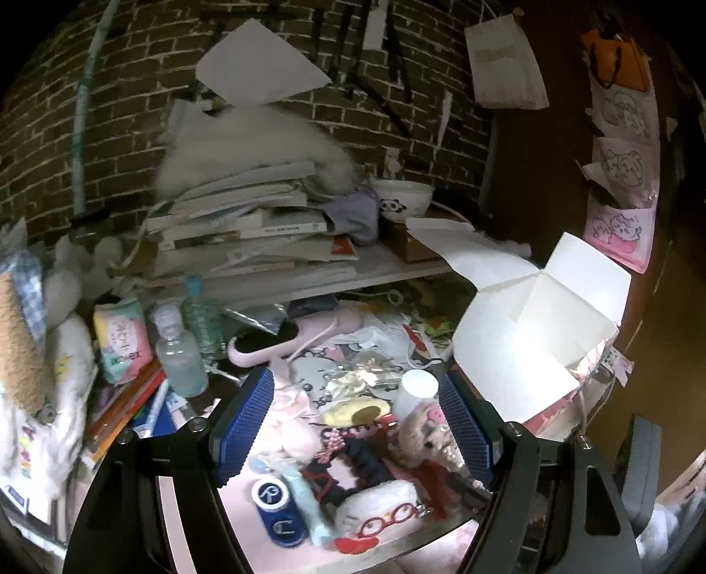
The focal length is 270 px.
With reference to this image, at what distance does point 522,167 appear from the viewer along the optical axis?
61.5 centimetres

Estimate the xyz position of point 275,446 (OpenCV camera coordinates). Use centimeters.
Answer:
(-7.5, 14.0, 22.7)

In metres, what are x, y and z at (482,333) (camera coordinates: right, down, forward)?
(0.131, 0.033, 0.250)

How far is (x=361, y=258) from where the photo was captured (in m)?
0.426

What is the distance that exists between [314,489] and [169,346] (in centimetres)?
19.3

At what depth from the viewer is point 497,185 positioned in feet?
2.387

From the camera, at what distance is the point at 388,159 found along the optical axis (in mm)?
656

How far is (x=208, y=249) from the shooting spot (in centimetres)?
34.1

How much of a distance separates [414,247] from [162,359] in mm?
379

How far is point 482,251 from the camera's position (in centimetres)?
32.1

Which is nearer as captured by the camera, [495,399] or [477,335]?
[495,399]

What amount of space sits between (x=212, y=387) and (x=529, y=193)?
85.5 cm

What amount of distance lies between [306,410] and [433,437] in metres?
0.133

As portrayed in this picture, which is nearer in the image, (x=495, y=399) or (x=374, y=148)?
(x=495, y=399)

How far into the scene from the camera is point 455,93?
0.602 meters

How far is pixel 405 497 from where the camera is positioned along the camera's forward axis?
16.5 centimetres

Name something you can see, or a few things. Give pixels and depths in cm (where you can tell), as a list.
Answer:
- tissue pack (118, 340)
- large white plush (72, 375)
- pink hairbrush (287, 340): 33.3 cm
- white cup (414, 391): 25.7 cm

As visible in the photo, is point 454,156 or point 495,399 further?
point 454,156
